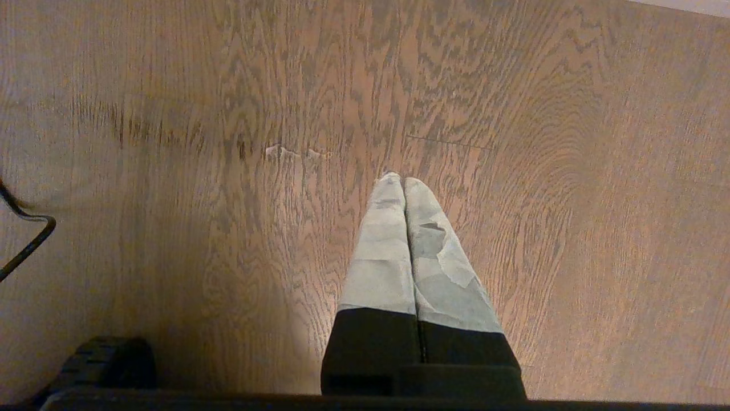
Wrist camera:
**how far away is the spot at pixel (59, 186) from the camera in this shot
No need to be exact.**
0.51 m

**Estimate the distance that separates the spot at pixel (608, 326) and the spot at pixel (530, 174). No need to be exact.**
0.27 m

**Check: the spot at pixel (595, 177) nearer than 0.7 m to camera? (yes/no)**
Yes

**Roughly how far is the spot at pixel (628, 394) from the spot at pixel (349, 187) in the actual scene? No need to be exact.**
0.55 m

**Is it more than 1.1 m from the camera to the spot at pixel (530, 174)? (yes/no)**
No

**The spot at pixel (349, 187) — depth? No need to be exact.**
0.52 m

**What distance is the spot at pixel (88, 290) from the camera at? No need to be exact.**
0.54 m

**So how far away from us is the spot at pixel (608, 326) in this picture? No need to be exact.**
0.56 m

